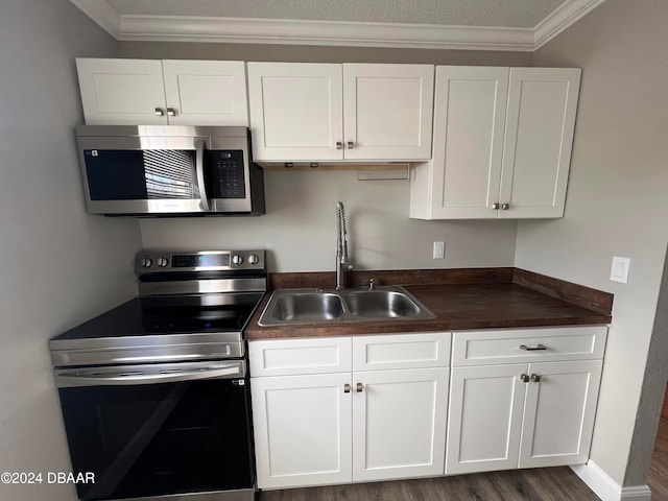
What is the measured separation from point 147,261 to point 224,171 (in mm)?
855

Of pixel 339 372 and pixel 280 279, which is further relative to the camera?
pixel 280 279

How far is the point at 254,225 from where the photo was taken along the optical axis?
1796mm

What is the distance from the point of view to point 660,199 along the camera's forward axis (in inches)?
44.4

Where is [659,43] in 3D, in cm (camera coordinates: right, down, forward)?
(134, -86, 111)

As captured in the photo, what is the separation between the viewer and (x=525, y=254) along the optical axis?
187 cm

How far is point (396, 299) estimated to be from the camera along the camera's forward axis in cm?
177

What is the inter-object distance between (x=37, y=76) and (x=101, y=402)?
1400 millimetres

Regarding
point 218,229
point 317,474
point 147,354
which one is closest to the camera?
point 147,354

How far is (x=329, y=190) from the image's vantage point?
5.92 feet

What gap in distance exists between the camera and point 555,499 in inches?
55.1

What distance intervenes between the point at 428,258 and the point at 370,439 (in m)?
1.17

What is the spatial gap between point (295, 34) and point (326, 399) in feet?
6.59

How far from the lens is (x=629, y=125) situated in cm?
123

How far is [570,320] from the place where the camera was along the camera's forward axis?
4.37 ft

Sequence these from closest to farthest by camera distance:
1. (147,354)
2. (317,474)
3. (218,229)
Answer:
(147,354)
(317,474)
(218,229)

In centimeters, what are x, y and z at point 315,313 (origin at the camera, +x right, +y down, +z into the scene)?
(-12, 41, 175)

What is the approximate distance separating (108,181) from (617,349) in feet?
8.65

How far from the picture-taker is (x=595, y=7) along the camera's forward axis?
1.34 m

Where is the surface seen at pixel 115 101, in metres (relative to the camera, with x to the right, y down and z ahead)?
(-1.08, -0.73, 1.33)

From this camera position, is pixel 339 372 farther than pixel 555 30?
No

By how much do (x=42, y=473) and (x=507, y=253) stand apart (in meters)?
2.74

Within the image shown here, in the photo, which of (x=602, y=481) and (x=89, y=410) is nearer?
(x=89, y=410)
